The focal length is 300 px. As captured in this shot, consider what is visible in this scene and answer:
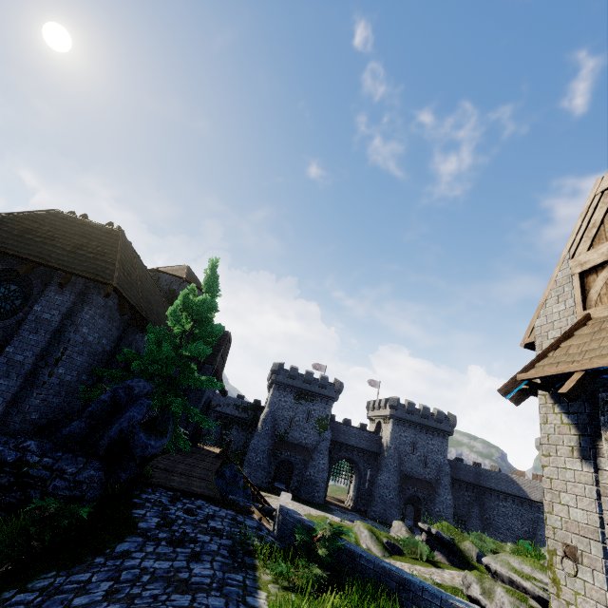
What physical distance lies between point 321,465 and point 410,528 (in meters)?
15.1

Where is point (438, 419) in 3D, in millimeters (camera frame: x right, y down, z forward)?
(21736, 18664, 49156)

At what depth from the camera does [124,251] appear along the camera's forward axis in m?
13.6

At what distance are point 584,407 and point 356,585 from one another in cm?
547

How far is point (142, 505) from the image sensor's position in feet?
28.7

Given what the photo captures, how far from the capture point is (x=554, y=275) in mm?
6660

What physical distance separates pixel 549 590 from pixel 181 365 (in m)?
12.7

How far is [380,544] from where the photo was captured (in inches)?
686

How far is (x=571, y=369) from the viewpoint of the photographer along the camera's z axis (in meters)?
4.84

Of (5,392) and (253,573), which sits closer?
(253,573)

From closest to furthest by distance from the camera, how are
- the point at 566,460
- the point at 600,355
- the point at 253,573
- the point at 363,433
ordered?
1. the point at 600,355
2. the point at 566,460
3. the point at 253,573
4. the point at 363,433

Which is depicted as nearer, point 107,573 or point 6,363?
point 107,573

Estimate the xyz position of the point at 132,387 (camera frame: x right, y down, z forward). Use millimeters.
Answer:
(-5971, 2895, 10586)

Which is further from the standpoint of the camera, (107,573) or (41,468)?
(41,468)

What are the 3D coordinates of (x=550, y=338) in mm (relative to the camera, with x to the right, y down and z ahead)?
(5097, 717, 6285)

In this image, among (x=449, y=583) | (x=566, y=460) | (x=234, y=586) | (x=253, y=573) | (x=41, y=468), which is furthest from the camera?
(x=449, y=583)

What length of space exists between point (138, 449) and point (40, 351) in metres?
4.55

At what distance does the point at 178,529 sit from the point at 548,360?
9.30 m

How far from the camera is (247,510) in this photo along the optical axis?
10.6m

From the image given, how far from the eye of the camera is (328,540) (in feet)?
22.8

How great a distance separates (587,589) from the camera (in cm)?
443

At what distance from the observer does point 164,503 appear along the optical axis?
9.23 m

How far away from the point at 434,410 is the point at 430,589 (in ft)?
161
